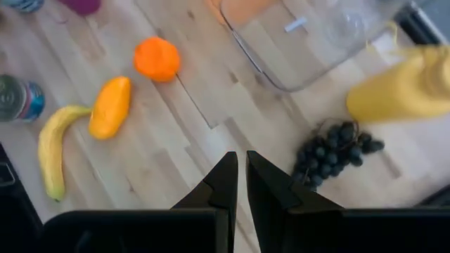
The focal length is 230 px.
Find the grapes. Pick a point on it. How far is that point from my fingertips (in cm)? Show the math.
Where the fingertips would meet: at (245, 163), depth ≈ 10.9 cm
Grapes: at (336, 152), depth ≈ 34.1 cm
Ahead = object depth − fingertip depth = 34.1 − 10.9 = 23.2 cm
Right of the fingertips ≈ 15.9 cm
Down from the fingertips ≈ 2.4 cm
Straight-line distance = √(ahead² + right² + down²) = √(23.2² + 15.9² + 2.4²) = 28.2 cm
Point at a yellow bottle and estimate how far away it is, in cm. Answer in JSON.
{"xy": [404, 87], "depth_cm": 24.6}
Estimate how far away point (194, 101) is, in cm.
40.9
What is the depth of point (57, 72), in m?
0.441
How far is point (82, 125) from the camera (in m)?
0.429
